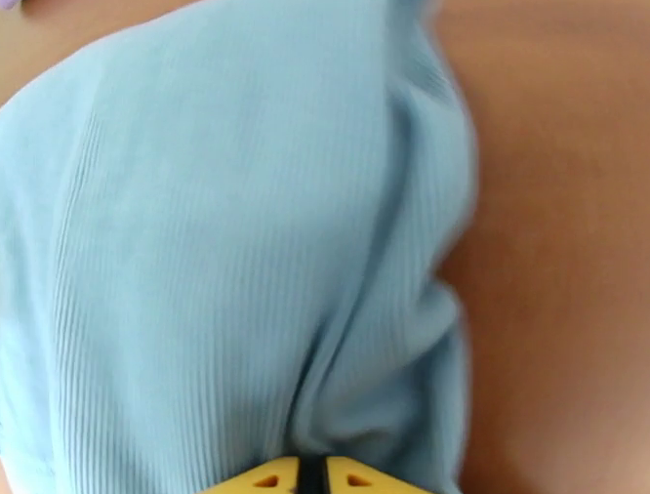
The spot at (x=488, y=182) is how far from the camera in millimetres?
90 millimetres.
What's the distance from my viewpoint to the spot at (x=608, y=286) in millimetres?
81 millimetres.
Guess how far the spot at (x=533, y=411) is from the lens. Measure in millimetres.
85 millimetres.
What depth would a depth sensor at the camera report for the spot at (x=289, y=297) in millimetres?
85 millimetres.
Give me the depth of the spot at (x=585, y=323). Measure in millimetres.
83 millimetres.
What's the z-distance of the spot at (x=184, y=336) from the camera in millimetres?
86 millimetres.
